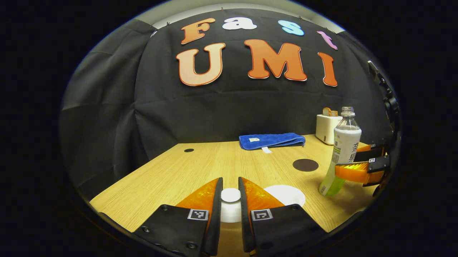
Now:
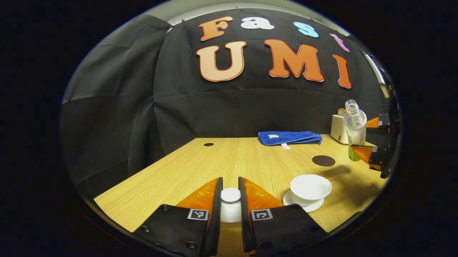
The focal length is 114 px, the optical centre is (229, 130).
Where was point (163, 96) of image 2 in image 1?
[144, 103]
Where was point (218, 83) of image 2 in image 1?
[196, 87]
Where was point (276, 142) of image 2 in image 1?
[257, 146]
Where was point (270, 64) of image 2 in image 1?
[249, 65]
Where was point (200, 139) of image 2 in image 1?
[182, 145]
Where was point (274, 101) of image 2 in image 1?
[253, 103]
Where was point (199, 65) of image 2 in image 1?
[178, 69]
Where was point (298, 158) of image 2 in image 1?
[278, 163]
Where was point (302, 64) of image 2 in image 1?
[283, 64]
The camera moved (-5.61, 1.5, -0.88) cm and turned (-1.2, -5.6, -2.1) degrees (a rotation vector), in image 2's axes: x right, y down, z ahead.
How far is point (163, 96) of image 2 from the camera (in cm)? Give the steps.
In image 1: (144, 103)
Lens distortion: too large to triangulate
Depth by eye ≈ 63.1 cm
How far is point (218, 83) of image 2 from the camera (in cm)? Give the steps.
In image 1: (196, 87)
Lens distortion: too large to triangulate
Depth by eye ≈ 61.0 cm
